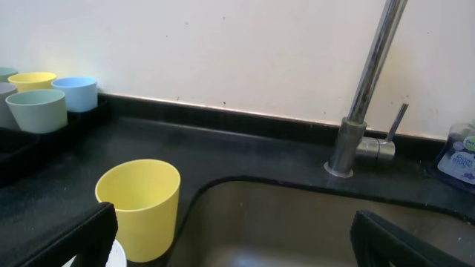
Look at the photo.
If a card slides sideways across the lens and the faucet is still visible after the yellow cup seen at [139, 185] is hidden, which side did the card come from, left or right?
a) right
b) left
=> b
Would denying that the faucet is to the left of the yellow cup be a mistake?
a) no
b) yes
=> a
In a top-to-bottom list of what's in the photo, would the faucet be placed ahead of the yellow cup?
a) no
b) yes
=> b
